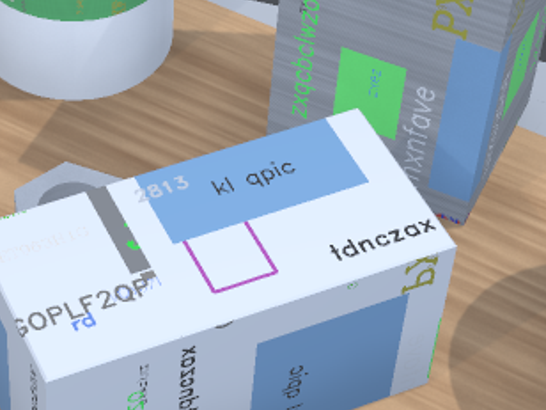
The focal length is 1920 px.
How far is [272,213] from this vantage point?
0.587 metres

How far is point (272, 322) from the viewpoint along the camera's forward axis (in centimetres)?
56.9

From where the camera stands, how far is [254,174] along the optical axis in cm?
59.7

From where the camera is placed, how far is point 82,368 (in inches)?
21.39

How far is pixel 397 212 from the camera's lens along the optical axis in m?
0.591

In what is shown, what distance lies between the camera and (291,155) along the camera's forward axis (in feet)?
1.981

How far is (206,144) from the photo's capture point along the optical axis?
70.2cm
